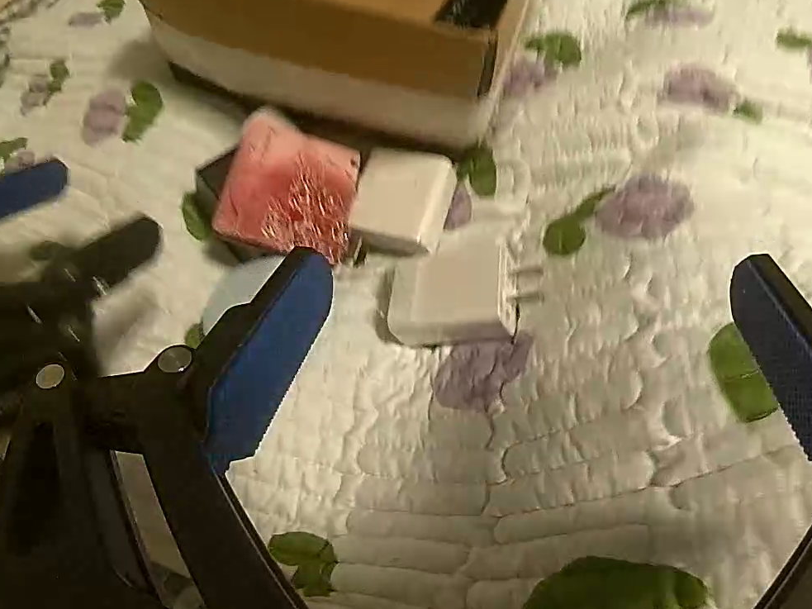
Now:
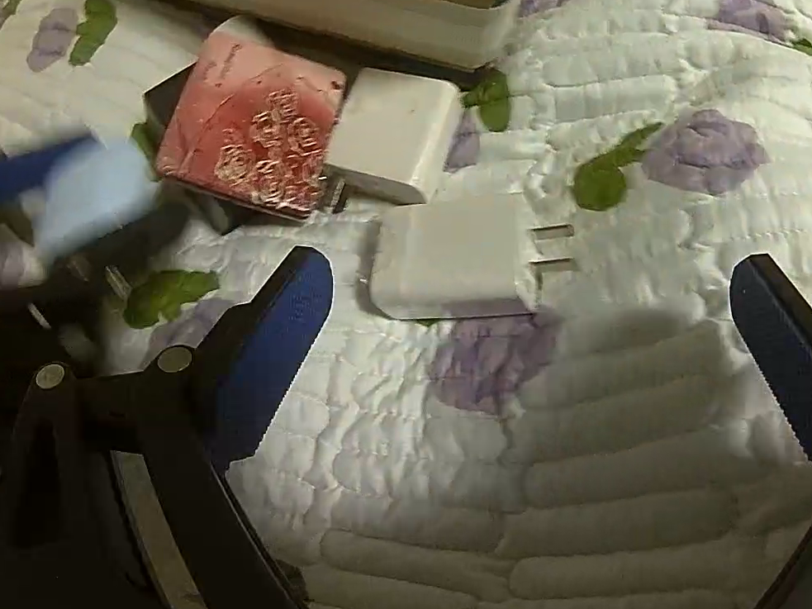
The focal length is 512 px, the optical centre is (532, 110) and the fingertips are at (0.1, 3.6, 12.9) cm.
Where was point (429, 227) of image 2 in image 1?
[432, 273]
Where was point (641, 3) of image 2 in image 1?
[601, 86]
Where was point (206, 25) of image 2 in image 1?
[242, 111]
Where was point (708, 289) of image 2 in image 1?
[640, 312]
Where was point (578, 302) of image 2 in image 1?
[546, 325]
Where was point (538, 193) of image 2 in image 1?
[518, 244]
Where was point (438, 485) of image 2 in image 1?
[439, 467]
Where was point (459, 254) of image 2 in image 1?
[455, 292]
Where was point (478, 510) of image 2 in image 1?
[469, 484]
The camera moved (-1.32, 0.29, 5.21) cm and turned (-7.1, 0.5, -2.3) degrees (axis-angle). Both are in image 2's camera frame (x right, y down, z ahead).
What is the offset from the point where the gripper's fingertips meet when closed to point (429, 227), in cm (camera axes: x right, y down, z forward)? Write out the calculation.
Same point in image 1: (432, 273)
Lens distortion: too large to triangulate
Depth ≈ 16.6 cm
Right of the camera = (x − centre x) × depth ÷ focal length = (429 − 532) × 16.6 ÷ 512 = -3.3 cm
Down from the camera = (y − centre y) × depth ÷ focal length = (227 − 110) × 16.6 ÷ 512 = 3.8 cm
Offset = (right, down, depth) − fingertips = (-3.3, 3.8, 16.6) − (0.1, 3.6, 12.9) = (-3.4, 0.2, 3.7) cm
Between the fingers? no
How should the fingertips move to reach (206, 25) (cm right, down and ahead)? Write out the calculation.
Same point in image 1: (242, 111)
Lens distortion: too large to triangulate
Depth ≈ 22.0 cm
Right of the camera ≈ -16.6 cm
Down from the camera ≈ -4.3 cm
Offset = (right, down, depth) − fingertips = (-16.6, -4.3, 22.0) − (0.1, 3.6, 12.9) = (-16.7, -7.9, 9.1) cm
Between the fingers? no
